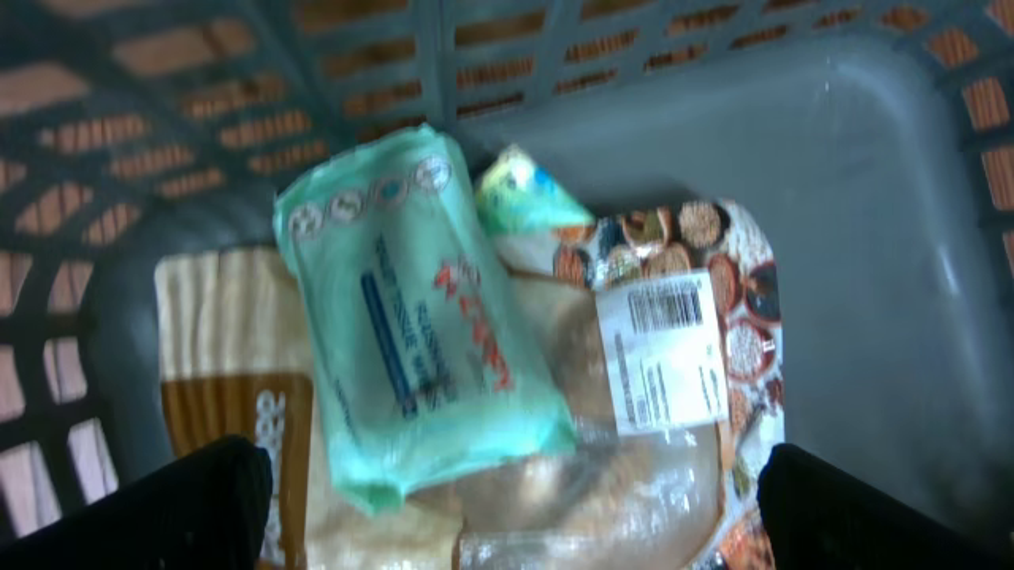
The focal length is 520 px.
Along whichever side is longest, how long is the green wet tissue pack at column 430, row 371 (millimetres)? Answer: 116mm
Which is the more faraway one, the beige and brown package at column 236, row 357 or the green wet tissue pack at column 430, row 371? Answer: the beige and brown package
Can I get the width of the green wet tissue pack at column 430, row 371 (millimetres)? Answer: 65mm
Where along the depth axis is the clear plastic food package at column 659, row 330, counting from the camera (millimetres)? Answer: 169mm
